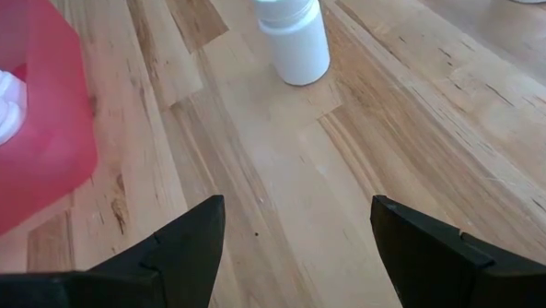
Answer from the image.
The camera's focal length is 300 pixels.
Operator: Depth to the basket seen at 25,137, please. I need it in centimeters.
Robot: Close to 18.6 cm.
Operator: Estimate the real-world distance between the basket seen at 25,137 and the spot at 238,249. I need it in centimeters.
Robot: I'd say 15.2 cm.
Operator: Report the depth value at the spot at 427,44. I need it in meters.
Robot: Somewhere near 0.200 m.
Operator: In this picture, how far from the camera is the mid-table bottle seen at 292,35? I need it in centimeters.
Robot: Looks like 17.6 cm.
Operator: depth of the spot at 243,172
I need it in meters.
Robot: That's 0.195 m.
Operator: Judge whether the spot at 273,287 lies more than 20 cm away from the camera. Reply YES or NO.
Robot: NO
